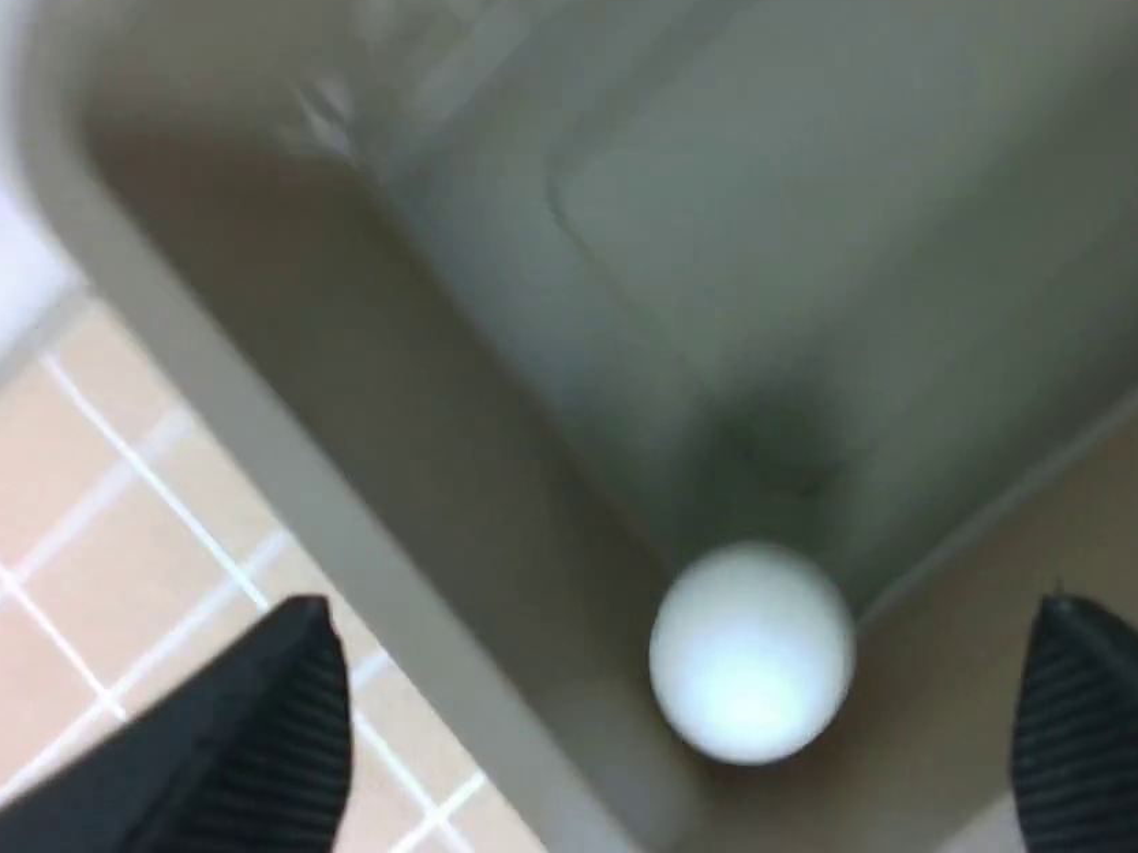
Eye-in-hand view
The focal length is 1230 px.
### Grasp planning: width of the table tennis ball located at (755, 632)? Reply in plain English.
Edge to edge, the table tennis ball located at (755, 632) spans 4.2 centimeters.

